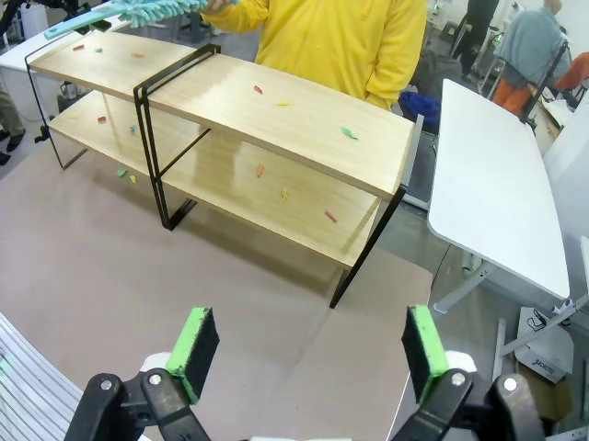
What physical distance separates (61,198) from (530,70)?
2.98 metres

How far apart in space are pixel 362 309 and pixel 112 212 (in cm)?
61.4

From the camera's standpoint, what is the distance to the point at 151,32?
2.70 metres

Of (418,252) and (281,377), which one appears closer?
(281,377)

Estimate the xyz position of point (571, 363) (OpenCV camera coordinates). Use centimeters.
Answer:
(153.3, 76.8, 131.5)

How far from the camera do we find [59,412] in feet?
1.36

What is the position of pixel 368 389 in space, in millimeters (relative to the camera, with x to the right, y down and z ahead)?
(124, 288, 539)

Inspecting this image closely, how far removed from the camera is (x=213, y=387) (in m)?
0.51

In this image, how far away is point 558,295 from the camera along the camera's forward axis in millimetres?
750

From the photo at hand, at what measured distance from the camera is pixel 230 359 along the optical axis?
549mm

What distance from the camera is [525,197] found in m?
1.01

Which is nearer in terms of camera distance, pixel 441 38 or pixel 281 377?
pixel 281 377

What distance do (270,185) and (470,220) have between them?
58.9 cm

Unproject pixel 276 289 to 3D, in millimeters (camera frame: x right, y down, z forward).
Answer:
(-45, 124, 655)

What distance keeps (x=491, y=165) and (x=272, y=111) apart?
987 millimetres

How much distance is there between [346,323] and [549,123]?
2105mm

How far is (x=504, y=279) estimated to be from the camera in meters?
1.60

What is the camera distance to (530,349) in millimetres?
1356

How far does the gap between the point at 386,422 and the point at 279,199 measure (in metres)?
0.45

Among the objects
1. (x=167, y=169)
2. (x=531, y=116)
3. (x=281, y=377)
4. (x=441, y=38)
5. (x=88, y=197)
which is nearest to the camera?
(x=281, y=377)

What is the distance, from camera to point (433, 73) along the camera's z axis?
204.8cm

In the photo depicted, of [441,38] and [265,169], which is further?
[441,38]

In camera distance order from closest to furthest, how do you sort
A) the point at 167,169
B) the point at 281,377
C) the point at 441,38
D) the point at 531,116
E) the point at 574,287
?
1. the point at 281,377
2. the point at 167,169
3. the point at 574,287
4. the point at 531,116
5. the point at 441,38
